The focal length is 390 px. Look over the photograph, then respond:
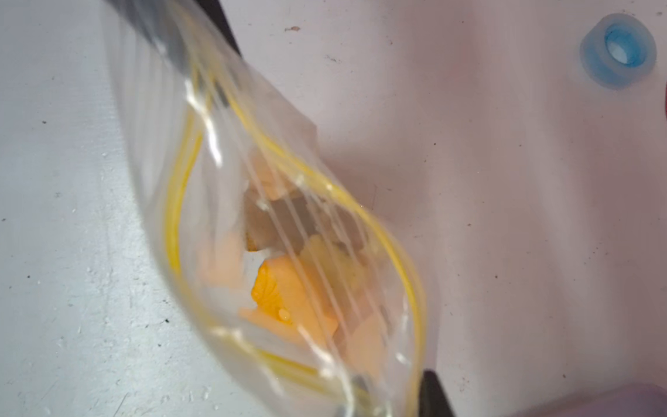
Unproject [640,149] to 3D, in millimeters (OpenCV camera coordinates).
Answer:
(234, -41, 263)

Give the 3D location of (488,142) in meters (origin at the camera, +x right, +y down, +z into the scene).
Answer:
(0.111, -0.044, 0.265)

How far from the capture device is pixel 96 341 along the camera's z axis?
0.833 feet

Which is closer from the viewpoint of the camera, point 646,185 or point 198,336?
point 198,336

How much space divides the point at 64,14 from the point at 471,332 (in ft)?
1.081

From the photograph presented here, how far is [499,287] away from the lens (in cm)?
25.1

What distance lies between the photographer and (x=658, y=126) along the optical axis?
0.265 metres

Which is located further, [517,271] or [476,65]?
[476,65]

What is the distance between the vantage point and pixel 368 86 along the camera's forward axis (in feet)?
0.896

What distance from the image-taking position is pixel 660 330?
0.243m

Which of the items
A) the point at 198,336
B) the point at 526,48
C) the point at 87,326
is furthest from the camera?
the point at 526,48

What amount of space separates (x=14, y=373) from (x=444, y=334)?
238 millimetres

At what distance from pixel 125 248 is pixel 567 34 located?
0.341 m

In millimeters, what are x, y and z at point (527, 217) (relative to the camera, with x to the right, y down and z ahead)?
(135, 6, 257)

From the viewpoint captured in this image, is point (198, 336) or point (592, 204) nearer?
point (198, 336)

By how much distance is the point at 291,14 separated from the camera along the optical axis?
28.2cm

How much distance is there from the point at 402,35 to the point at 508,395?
239 millimetres

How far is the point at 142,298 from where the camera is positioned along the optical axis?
257 mm

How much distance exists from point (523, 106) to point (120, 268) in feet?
0.924

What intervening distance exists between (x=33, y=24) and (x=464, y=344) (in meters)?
0.338

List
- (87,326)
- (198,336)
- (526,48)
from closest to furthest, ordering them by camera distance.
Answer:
(198,336) < (87,326) < (526,48)

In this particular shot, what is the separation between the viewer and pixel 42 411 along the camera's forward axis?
0.250 metres

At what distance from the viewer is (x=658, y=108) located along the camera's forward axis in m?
0.267
